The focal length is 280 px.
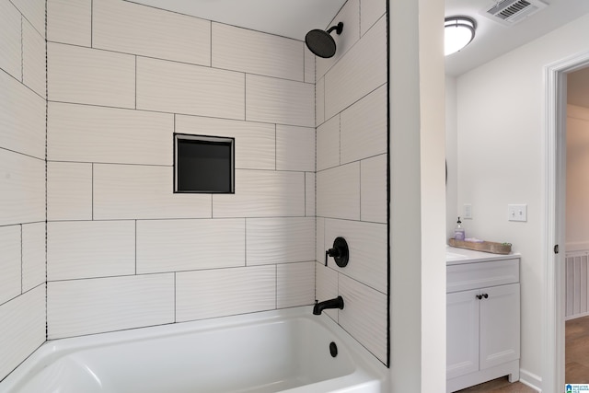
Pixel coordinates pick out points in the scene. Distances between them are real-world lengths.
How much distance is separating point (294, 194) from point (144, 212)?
0.80 metres

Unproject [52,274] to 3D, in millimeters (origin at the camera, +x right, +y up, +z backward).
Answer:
(-1088, -352, -1263)

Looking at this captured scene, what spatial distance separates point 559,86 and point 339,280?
193 cm

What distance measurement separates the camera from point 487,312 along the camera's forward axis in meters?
1.87

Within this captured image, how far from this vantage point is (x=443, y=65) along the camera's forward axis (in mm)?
951

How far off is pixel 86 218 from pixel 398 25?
1558mm

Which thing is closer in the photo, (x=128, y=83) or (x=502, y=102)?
(x=128, y=83)

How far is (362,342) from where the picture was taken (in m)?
1.21

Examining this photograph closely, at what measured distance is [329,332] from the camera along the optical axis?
1393 mm

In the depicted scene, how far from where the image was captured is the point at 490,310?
6.18ft

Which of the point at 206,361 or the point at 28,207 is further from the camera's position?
the point at 206,361

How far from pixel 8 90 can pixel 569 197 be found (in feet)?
15.1

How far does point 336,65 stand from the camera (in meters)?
1.47

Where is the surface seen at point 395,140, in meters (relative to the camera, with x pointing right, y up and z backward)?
(0.37, 0.21, -1.04)

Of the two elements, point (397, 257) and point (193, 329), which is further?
point (193, 329)

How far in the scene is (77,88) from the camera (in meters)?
1.30

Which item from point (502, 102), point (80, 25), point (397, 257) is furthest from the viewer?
point (502, 102)

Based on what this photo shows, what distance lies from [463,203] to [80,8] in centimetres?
288

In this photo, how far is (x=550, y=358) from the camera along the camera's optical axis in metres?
1.79

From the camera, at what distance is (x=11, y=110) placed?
1023 mm

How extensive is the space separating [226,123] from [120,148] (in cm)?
53

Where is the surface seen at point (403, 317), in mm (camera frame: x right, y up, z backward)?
(384, -425, -987)

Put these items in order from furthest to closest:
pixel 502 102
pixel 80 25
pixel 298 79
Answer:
1. pixel 502 102
2. pixel 298 79
3. pixel 80 25
